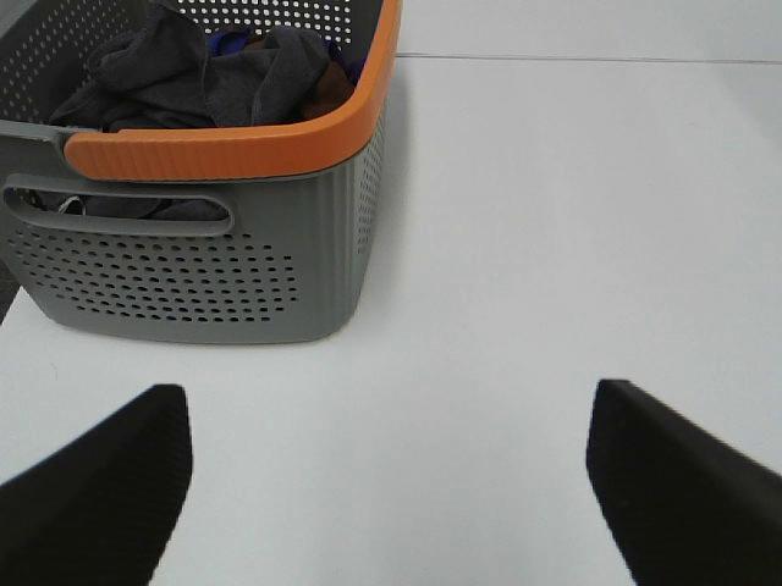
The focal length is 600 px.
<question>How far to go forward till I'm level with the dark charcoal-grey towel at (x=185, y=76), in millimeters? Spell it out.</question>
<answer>three hundred ninety-two millimetres</answer>
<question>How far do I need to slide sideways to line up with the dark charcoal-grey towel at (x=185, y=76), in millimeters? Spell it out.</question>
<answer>left by one hundred fifty-two millimetres</answer>
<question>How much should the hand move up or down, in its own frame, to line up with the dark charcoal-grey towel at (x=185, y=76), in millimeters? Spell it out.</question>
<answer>up by forty-three millimetres</answer>
